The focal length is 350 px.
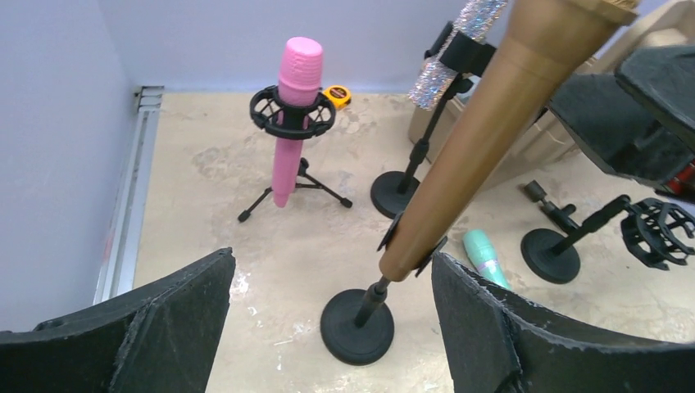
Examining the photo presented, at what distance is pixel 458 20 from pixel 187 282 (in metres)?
0.407

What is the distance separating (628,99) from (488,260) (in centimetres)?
41.5

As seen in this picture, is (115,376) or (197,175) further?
(197,175)

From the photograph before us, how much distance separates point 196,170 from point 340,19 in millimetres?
420

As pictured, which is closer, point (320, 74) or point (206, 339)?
point (206, 339)

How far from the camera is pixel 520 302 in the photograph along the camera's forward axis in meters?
0.092

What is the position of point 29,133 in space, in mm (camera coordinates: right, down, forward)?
(-381, -78, 410)

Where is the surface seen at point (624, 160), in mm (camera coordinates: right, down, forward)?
(168, -24, 215)

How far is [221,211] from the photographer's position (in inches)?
23.64

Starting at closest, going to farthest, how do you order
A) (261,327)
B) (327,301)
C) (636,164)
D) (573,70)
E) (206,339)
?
1. (206,339)
2. (573,70)
3. (636,164)
4. (261,327)
5. (327,301)

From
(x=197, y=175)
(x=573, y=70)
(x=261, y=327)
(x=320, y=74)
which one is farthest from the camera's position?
(x=197, y=175)

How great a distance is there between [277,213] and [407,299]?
0.264 metres

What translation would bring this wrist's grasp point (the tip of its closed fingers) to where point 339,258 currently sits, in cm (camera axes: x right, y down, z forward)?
(-1.4, 7.3, 43.8)

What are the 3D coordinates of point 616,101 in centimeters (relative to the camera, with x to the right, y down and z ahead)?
(15.9, -5.9, 21.0)

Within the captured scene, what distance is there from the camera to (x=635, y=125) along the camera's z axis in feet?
0.698

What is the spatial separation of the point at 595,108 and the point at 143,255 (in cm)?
58.7

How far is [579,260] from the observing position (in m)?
0.648

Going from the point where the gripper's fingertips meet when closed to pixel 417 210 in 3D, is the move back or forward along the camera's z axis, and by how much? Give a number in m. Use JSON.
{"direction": "forward", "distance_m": 0.076}

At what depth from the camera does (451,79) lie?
43.6 cm

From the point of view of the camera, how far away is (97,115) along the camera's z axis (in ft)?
1.891

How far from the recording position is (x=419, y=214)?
224 millimetres

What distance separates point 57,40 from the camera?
0.481 metres

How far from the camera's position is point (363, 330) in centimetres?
51.0

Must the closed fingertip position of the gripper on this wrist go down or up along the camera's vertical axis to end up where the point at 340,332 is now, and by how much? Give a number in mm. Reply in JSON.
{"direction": "down", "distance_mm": 165}

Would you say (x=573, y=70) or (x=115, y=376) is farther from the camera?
(x=573, y=70)

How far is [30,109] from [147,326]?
493mm

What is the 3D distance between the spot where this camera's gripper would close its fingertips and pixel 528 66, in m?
0.120
